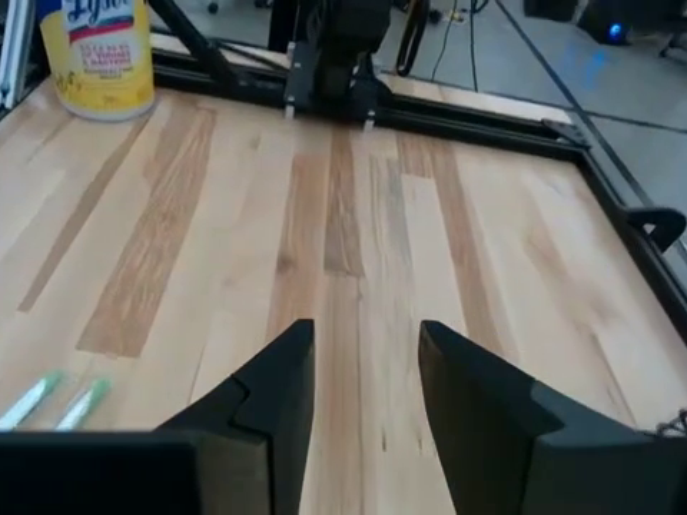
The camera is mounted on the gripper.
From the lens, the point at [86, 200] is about 429 mm away.
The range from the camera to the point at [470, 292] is 452 mm.
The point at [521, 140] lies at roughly 666 mm from the camera.
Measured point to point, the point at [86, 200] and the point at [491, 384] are 450 mm apart.
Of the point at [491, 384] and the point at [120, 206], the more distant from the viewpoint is the point at [120, 206].
